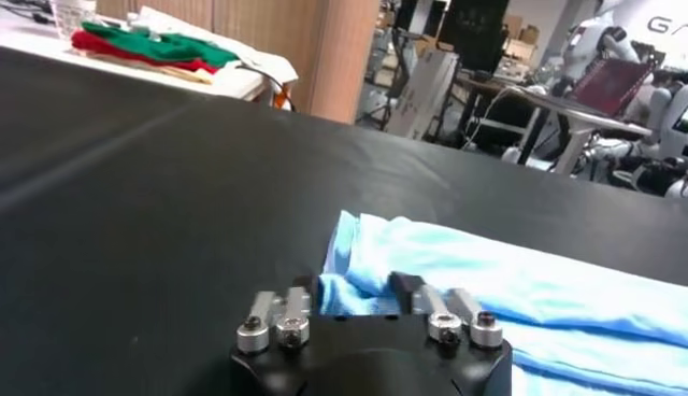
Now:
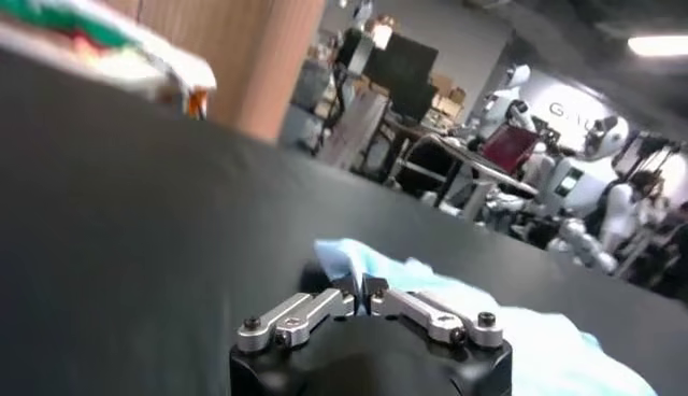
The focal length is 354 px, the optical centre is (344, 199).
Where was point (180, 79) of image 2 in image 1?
[273, 79]
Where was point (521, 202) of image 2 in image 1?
[627, 146]
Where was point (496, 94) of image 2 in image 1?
[583, 25]
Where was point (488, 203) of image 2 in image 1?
[586, 152]
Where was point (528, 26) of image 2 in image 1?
out of view
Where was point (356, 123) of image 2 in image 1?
[425, 87]
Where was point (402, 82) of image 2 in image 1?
[473, 34]
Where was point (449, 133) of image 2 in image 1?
[528, 81]
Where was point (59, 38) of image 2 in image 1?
[182, 66]
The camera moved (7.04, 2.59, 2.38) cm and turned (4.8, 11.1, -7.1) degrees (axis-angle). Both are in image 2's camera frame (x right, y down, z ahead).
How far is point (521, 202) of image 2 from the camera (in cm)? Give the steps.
Match in image 1: (627, 146)
Lens distortion: small
Corrected for the turn = (627, 146) rotated by (-4.8, -11.1, 7.1) degrees = (530, 208)
Parallax in x = 530 − 521 = 9 px, too small to triangulate
Depth by eye ≈ 208.2 cm
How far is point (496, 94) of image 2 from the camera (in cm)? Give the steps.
Match in image 1: (583, 25)
Lens distortion: small
Corrected for the turn = (583, 25) rotated by (-4.8, -11.1, 7.1) degrees = (503, 98)
Parallax in x = 503 − 496 = 7 px, too small to triangulate
Depth by eye ≈ 275.4 cm
